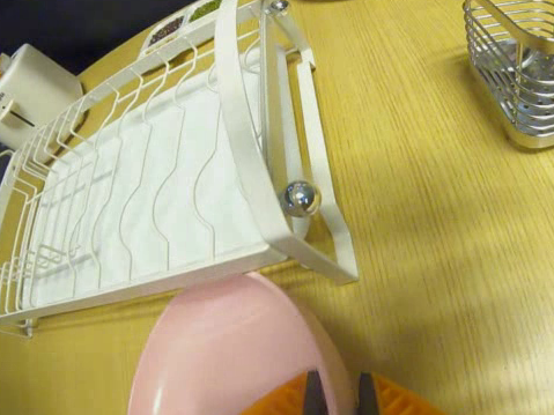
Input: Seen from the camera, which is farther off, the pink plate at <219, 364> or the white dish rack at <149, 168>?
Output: the white dish rack
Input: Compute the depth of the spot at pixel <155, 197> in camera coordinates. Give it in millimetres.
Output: about 314 millimetres
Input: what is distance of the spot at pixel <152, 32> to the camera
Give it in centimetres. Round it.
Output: about 53 centimetres
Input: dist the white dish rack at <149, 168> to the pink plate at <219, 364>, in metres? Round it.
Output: about 0.22 metres
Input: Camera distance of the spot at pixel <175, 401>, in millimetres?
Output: about 204 millimetres
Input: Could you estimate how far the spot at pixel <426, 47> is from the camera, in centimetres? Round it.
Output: about 27 centimetres
